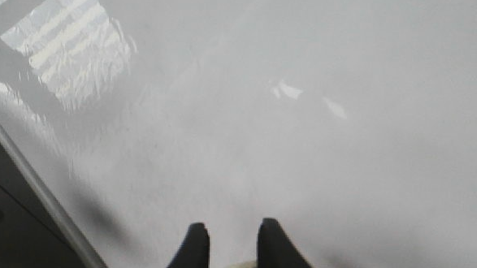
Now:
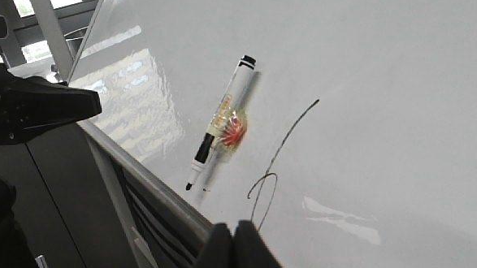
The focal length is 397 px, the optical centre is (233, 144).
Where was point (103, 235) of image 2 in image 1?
hidden
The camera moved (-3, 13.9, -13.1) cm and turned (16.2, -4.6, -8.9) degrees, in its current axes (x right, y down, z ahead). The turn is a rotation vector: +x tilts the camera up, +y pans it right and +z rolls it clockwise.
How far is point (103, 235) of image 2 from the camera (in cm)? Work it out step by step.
Match in image 1: hidden, so can't triangulate
Depth by eye ≈ 118.6 cm
